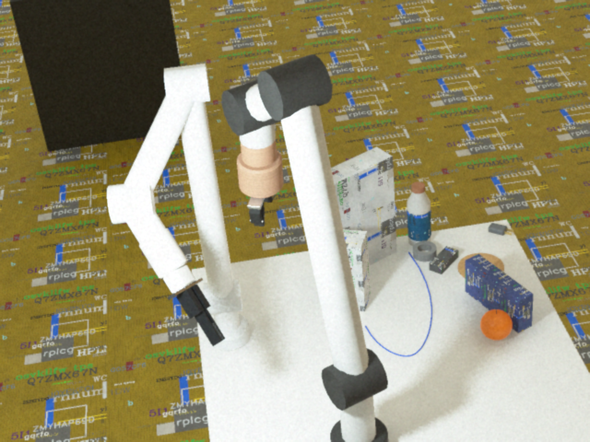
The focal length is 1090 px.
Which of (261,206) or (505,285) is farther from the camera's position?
(505,285)

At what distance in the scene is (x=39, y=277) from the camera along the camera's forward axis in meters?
3.630

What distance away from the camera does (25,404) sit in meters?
3.135

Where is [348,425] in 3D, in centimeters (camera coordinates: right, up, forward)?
(9.7, -36.8, 196.1)

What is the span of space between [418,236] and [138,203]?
2.707ft

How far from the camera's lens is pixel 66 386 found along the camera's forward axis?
3.183 m

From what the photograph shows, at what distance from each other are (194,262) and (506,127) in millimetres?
1347

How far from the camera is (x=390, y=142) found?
413.4 cm

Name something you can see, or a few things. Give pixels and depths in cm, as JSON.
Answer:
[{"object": "box", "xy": [443, 260], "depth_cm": 243.2}]

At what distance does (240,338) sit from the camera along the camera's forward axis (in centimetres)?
226.8

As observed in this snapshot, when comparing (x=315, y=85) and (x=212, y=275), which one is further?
(x=212, y=275)

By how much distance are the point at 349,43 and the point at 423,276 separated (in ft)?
8.515

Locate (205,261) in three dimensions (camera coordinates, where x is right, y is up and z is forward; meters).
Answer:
(-0.179, -0.082, 2.174)

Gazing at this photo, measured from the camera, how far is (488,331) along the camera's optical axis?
2.206 meters

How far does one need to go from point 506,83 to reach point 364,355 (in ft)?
9.043

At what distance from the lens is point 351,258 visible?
7.435ft

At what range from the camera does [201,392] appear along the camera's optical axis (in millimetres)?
3110

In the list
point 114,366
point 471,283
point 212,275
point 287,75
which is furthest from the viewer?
point 114,366
